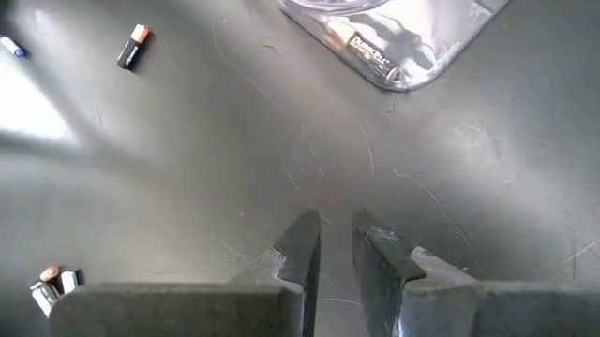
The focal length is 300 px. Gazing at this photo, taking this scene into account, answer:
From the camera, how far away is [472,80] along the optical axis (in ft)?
0.54

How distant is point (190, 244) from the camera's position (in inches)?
9.40

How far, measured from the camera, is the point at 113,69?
0.30 m

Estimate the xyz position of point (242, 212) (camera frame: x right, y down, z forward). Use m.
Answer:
(-0.044, 0.031, 0.221)

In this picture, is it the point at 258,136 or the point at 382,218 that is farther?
the point at 258,136

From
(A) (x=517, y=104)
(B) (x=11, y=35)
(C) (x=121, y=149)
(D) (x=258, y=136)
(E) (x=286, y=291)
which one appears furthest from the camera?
(B) (x=11, y=35)

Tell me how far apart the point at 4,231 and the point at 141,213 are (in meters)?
0.23

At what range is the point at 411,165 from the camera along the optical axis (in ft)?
0.57

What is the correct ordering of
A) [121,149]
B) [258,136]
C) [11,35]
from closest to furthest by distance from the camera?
[258,136]
[121,149]
[11,35]

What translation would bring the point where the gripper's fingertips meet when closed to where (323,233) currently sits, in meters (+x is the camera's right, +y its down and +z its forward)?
(0.003, 0.022, 0.084)

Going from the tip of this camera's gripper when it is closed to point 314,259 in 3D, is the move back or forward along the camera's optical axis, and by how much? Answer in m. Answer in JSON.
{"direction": "back", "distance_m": 0.032}

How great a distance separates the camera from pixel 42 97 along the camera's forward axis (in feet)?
1.15

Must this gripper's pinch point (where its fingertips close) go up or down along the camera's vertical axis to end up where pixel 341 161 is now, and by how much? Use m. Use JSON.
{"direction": "up", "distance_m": 0.024}

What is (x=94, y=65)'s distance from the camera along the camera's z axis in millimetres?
317

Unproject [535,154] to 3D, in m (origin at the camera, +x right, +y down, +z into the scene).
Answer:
(0.116, -0.007, 0.149)

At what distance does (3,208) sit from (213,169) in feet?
1.06

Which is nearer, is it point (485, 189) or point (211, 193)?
point (485, 189)

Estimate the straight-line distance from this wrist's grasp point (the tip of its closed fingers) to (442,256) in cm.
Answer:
8.9

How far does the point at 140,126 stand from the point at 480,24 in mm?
274

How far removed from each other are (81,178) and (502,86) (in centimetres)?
36.7

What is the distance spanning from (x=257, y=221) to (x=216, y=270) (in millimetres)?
52

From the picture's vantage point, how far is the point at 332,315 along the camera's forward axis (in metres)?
0.18

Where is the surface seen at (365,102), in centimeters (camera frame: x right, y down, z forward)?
(3.9, -4.2, 19.0)

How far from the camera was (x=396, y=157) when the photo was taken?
7.02 inches

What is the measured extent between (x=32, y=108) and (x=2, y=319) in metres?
0.24

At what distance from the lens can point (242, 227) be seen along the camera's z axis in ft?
0.72
